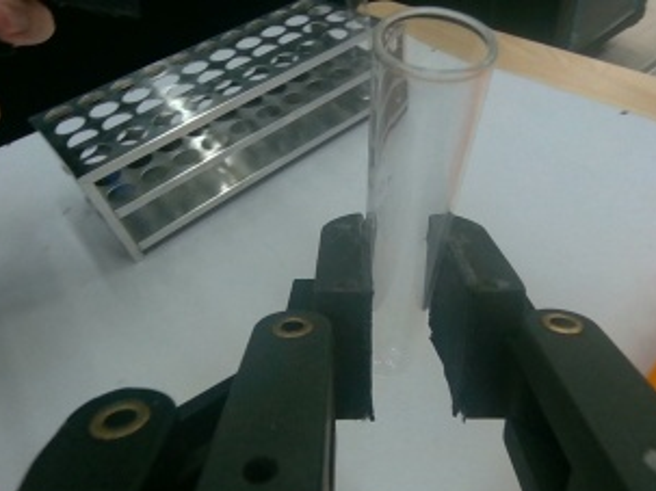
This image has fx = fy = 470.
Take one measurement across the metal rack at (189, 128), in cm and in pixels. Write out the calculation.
Actual size ≈ 11.5 cm
Edge pixels: (186, 50), (265, 176)
Size in the image = sqrt((265 - 186)^2 + (176 - 50)^2) = 149 px
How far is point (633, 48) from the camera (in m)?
1.776
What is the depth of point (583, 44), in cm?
159.4
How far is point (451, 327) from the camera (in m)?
0.085
